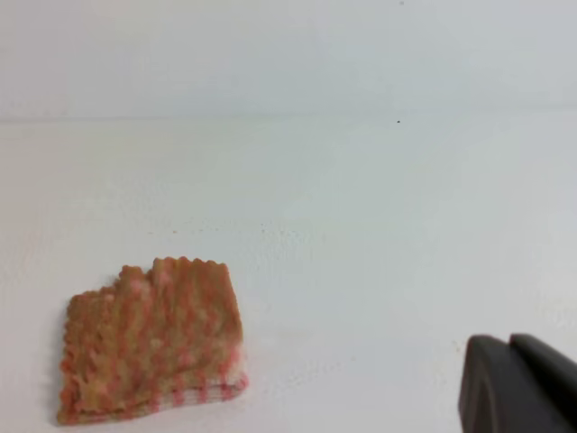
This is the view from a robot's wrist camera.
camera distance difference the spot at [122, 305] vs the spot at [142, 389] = 4.6cm
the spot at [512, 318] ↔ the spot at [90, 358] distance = 26.7cm
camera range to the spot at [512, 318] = 36.4cm
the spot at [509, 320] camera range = 36.3cm
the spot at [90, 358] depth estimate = 31.9cm
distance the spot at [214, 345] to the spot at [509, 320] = 19.4cm
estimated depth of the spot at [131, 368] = 31.3cm
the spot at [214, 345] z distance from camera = 32.6cm
